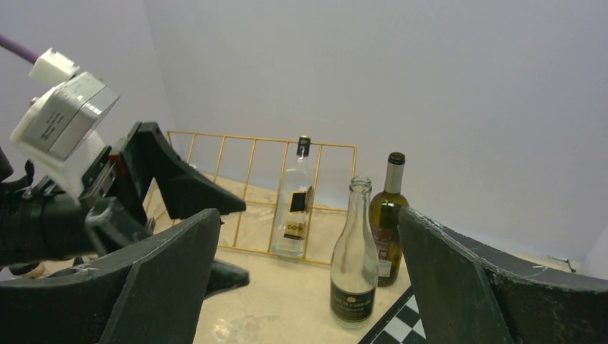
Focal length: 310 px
By my estimate, point 341,260 is 502 millimetres from the camera.
Out of point 187,260 and point 199,94, closest to the camera is point 187,260.
Point 468,145 is at a depth of 688 millimetres.
